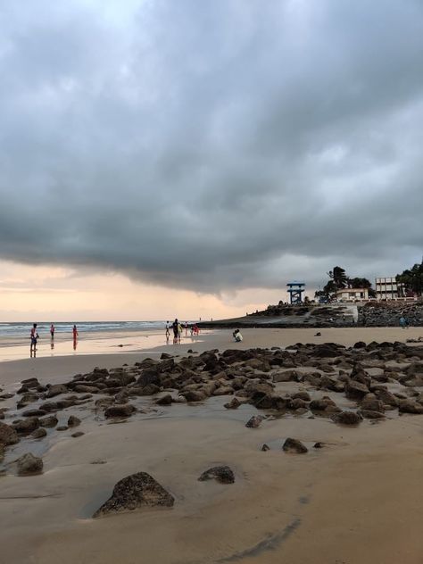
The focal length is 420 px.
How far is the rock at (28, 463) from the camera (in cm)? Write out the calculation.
Opposite edges: (16, 464), (43, 464)
Physical size ≈ 34.0 cm
Size in the image = 43 - 16 = 27 px
Depth = focal length · physical size / size in the image = 420 · 34.0 / 27 = 528.9 cm
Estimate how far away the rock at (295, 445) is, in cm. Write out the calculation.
Opposite edges: (282, 446), (308, 450)
Physical size ≈ 34.1 cm
Size in the image = √((308 - 282)² + (450 - 446)²) = 26 px
Depth = focal length · physical size / size in the image = 420 · 34.1 / 26 = 550.8 cm
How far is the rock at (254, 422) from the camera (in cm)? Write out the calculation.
Opposite edges: (245, 426), (264, 417)
Physical size ≈ 34.9 cm
Size in the image = √((264 - 245)² + (426 - 417)²) = 21 px
Depth = focal length · physical size / size in the image = 420 · 34.9 / 21 = 698.0 cm
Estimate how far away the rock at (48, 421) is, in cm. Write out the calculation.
Opposite edges: (40, 421), (58, 421)
Physical size ≈ 33.9 cm
Size in the image = 58 - 40 = 18 px
Depth = focal length · physical size / size in the image = 420 · 33.9 / 18 = 791.0 cm
